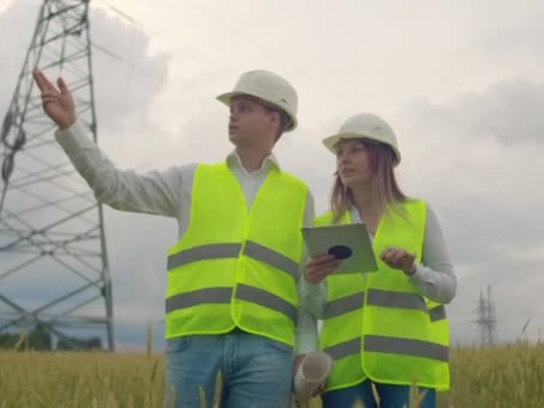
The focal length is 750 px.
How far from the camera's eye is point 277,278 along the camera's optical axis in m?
3.22

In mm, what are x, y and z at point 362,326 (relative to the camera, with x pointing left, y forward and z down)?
(-414, 3416, 562)

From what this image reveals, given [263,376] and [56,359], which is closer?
[263,376]

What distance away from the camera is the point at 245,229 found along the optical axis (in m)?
3.22

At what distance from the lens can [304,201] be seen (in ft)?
11.4

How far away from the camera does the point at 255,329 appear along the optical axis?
10.0 feet

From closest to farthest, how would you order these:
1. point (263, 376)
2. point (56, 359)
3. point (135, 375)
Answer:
point (263, 376)
point (135, 375)
point (56, 359)

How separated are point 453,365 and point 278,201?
381 centimetres

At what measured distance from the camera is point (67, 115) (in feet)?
9.95

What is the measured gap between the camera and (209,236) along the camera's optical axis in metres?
3.25

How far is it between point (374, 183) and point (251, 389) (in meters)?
1.29

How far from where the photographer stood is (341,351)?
11.3 ft

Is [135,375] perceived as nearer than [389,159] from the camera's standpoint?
No

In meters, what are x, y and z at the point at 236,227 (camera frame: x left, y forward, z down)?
(0.15, 3.23, 0.10)

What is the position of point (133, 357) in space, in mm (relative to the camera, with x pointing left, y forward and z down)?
(2128, 11557, 2351)

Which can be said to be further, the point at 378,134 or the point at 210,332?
the point at 378,134

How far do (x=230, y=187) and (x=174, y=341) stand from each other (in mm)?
713

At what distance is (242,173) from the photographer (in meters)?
3.45

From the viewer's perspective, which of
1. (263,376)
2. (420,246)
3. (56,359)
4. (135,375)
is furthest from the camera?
(56,359)

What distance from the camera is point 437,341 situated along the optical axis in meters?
3.48

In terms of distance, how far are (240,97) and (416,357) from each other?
1.44m

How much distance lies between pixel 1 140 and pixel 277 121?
15.0 metres

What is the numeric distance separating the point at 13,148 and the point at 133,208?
14.8m
